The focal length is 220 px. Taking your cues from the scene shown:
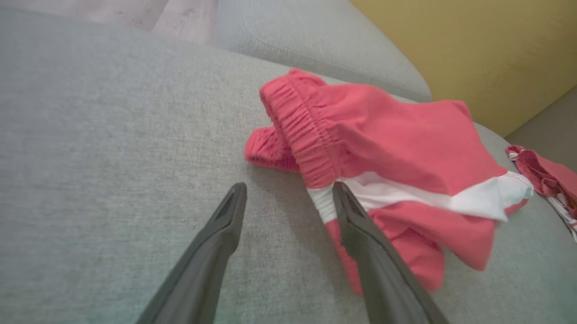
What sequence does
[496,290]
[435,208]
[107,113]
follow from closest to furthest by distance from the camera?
[435,208]
[107,113]
[496,290]

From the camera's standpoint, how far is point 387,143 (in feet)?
0.37

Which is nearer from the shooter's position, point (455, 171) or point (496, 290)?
point (455, 171)

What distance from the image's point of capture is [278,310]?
0.10 meters

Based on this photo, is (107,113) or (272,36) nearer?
(107,113)

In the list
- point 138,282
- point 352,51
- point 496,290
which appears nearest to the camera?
point 138,282

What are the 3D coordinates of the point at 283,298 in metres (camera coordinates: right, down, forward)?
(-0.002, 0.058, 0.100)

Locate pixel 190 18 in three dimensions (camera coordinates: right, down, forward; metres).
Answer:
(-0.494, -0.780, 1.092)

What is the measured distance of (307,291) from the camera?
0.10 meters

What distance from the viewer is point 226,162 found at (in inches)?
5.33

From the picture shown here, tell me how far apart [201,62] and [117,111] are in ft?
0.34

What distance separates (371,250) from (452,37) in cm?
81.1

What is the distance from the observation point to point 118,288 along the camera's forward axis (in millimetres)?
82

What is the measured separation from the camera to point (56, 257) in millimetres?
80

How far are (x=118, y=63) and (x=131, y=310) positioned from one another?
17.4 centimetres

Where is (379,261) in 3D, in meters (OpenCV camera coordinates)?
(0.028, 0.028, 0.067)

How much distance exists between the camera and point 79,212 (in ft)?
0.30

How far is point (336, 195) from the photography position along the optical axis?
0.317 feet

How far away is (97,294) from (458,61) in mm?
826

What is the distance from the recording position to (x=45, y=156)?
0.10 meters

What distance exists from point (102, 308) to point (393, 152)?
13.7 cm

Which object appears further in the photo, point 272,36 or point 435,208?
point 272,36

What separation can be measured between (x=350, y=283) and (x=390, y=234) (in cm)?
3.2
